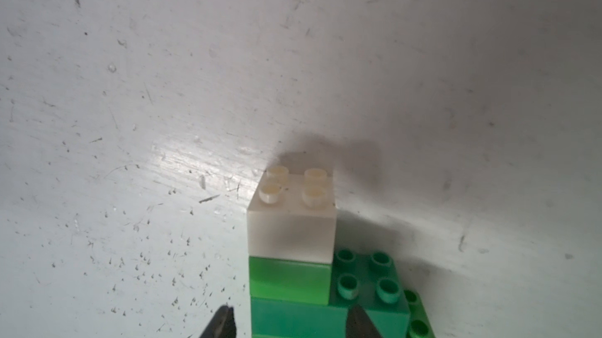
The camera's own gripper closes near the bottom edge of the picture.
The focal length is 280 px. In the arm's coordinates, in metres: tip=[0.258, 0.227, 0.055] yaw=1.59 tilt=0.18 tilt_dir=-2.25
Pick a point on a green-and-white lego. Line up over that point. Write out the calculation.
Green-and-white lego: at (289, 281)
Where the gripper would land: (297, 288)
Offset right in the image ≈ -0.003 m
Offset up in the image ≈ 0.003 m
Image right, in the arm's axes = (cos(yaw), sin(yaw)) = (cos(1.59), sin(1.59)) = (-0.019, 1.000)
Image up, in the arm's axes = (-sin(yaw), cos(yaw)) = (-1.000, -0.019)
Move = offset right * image right + offset up * image up = -0.003 * (-0.019, 1.000) + 0.003 * (-1.000, -0.019) = (-0.003, -0.003) m
Target = tip + move = (0.258, 0.227) + (-0.003, -0.003) = (0.255, 0.224) m
Distance to move = sqrt((-0.003)^2 + (-0.003)^2) = 0.004 m
Lined up before moving (within 0.02 m)? 0.004 < 0.02, so yes
